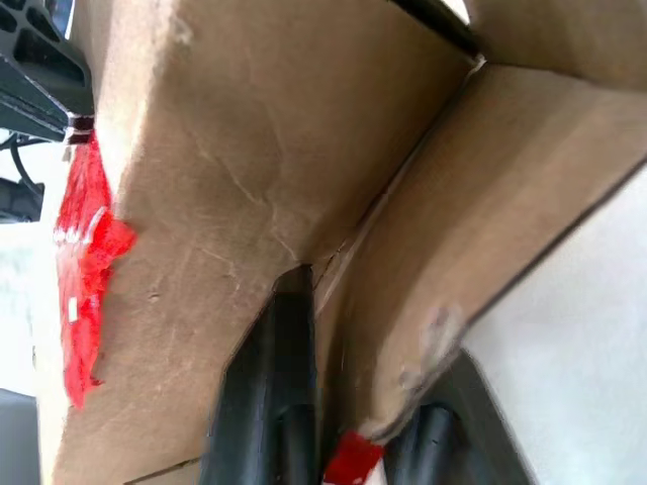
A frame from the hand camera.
**Does the spot at (236, 379) appear closer to the camera than the spot at (158, 421) in this picture?**
yes

**Depth check: is the spot at (171, 435) in front of the spot at (331, 247) from the camera's point of view?**
no

**Give the depth of the spot at (60, 460) relative to the camera. (Unit: centimetres) Number only.**
9.6

**Can you tell how far the spot at (578, 341) is from the camera, in centimetres? Number only.**
9.9

**Give an estimate of the distance between the spot at (545, 346) and the spot at (236, 379). (Unit: centimetres) Number only.**
8.3

